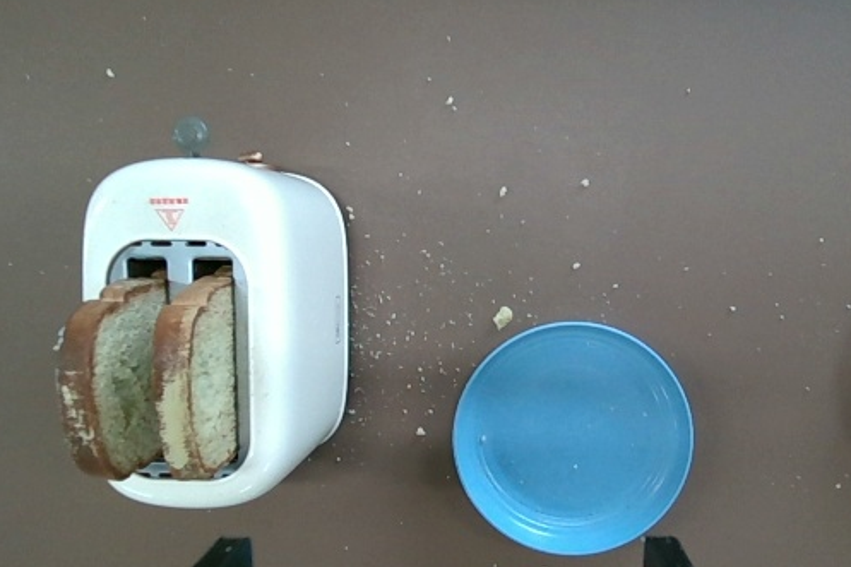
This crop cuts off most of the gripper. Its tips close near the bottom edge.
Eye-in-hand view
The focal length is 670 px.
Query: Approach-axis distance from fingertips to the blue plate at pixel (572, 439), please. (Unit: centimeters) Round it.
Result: 39 cm
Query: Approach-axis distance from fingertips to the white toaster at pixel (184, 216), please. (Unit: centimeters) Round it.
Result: 24 cm
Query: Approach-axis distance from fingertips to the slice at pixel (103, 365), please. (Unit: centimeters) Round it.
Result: 18 cm
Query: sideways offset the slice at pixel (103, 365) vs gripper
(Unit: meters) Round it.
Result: left: 0.19 m
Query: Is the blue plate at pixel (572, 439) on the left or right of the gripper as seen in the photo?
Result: right
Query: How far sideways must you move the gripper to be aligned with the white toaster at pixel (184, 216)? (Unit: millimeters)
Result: left: 176 mm
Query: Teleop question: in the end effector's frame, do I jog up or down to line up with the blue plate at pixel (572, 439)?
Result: down
